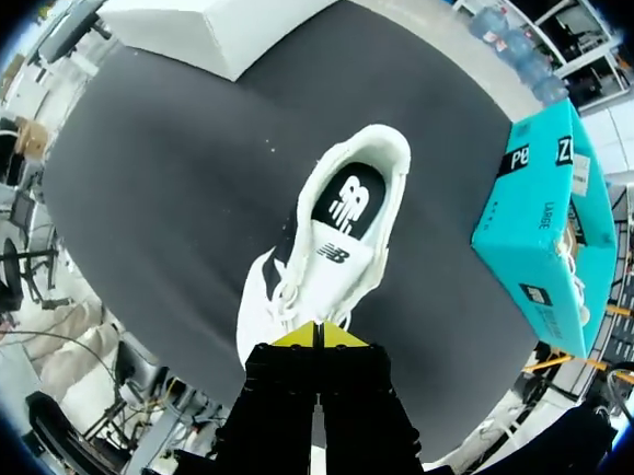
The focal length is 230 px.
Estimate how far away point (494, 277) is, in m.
0.298
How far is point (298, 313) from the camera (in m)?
0.186
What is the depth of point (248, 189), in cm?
26.2
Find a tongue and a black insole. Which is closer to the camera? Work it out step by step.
Tongue: at (338, 257), depth ≈ 16.8 cm
Black insole: at (348, 205), depth ≈ 23.0 cm
Compare the depths: 16.8 < 23.0
Closer: tongue
